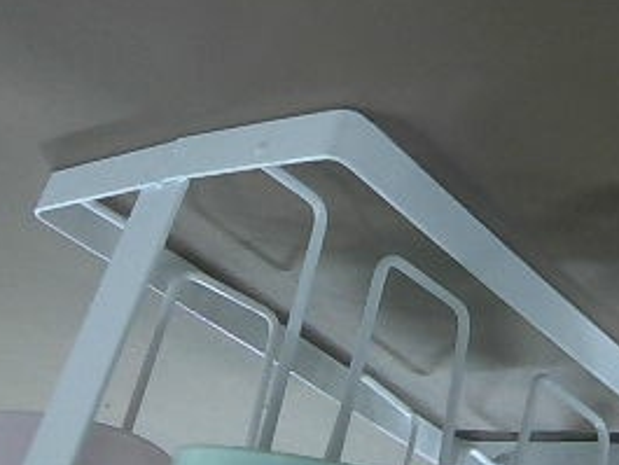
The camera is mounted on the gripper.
**Question:** In three-dimensional space, how far apart are point x=19, y=295 and point x=384, y=412? Roughly is fine.
**Answer:** Approximately 16 cm.

**Question:** Tell me the distance from the viewpoint to point x=480, y=361. Roughly is fine.
**Answer:** Approximately 39 cm.

**Question:** I need to know which of point x=202, y=279 and point x=19, y=295 is farther from the camera.
**Answer:** Point x=19, y=295.

**Question:** Is point x=407, y=421 farther from the camera than point x=337, y=157, or is it the other way around?
**Answer:** Point x=407, y=421.

